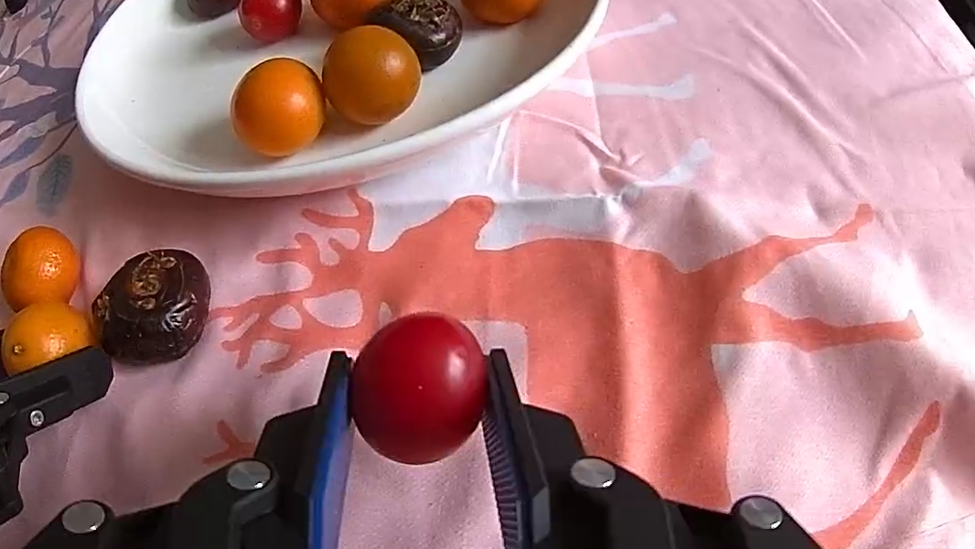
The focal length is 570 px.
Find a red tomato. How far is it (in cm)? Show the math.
Position in the image: (417, 386)
Edge pixels: (350, 388), (487, 388)
Apparent size = 487 - 350 = 137 px
True size: about 2.7 cm
Distance from the camera = focal length * true size / apparent size = 570 * 2.7 / 137 = 11.2 cm
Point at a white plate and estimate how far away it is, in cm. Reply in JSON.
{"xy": [157, 76], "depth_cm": 26.2}
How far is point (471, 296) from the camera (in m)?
0.173
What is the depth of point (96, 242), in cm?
21.4
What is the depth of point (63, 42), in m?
0.345
